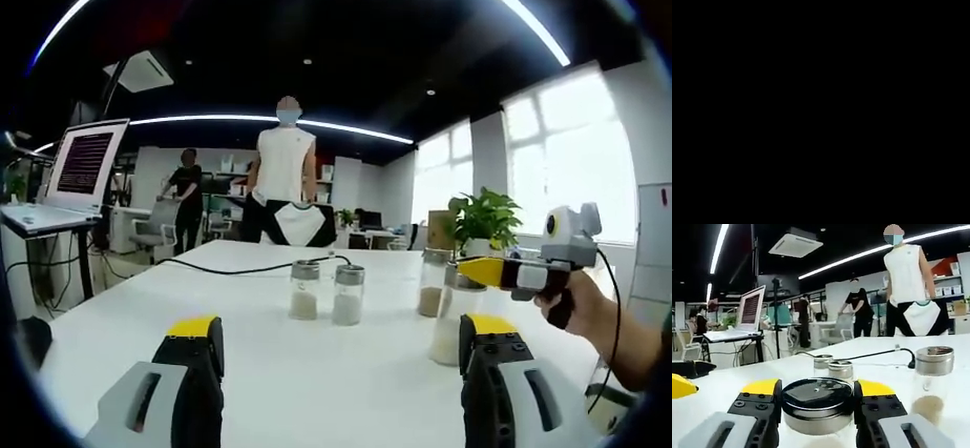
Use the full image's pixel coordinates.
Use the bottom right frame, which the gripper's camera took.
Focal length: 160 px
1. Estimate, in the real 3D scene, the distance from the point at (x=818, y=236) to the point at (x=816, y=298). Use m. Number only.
3.19
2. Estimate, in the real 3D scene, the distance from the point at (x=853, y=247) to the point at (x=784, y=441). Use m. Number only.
4.25
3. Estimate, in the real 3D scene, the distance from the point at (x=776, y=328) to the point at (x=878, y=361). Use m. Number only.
1.58
